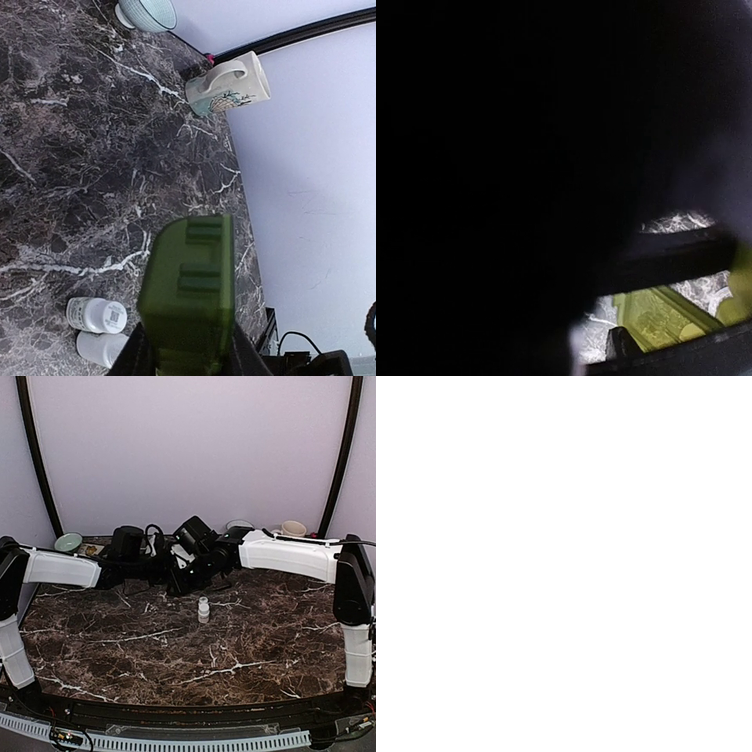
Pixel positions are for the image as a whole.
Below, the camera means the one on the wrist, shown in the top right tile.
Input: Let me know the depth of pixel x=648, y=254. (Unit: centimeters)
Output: 6.8 cm
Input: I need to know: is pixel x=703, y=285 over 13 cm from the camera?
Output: yes
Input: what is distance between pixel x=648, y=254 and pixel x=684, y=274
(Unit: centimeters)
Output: 1.3 cm
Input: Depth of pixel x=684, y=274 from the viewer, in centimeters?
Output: 7.0 cm
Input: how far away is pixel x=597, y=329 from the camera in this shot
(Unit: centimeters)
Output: 20.8 cm
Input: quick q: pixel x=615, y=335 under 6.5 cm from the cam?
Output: no
